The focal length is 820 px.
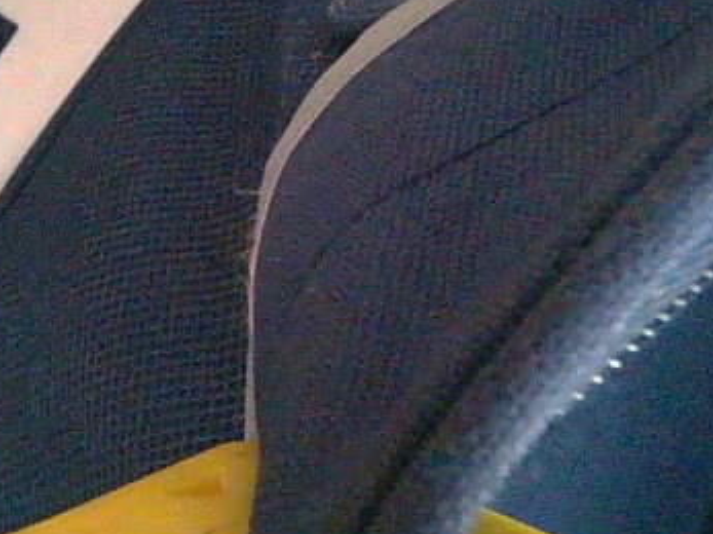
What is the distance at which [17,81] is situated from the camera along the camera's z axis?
0.582ft

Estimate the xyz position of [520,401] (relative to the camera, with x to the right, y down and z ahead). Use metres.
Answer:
(0.011, 0.009, 0.058)

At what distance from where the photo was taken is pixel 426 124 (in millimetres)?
82

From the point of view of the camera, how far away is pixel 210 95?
0.535 feet

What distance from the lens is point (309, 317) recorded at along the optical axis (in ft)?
0.26

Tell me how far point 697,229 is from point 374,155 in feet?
0.11

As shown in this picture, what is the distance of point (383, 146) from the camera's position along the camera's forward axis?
0.274ft

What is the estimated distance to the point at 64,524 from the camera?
0.07 metres

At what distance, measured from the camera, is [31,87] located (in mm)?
177

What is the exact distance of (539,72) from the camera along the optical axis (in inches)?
3.08

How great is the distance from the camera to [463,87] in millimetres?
82

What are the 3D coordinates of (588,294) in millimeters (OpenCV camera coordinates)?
(16, 2, 59)

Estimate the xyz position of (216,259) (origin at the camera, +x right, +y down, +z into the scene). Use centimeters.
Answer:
(-2.7, -0.1, 15.5)
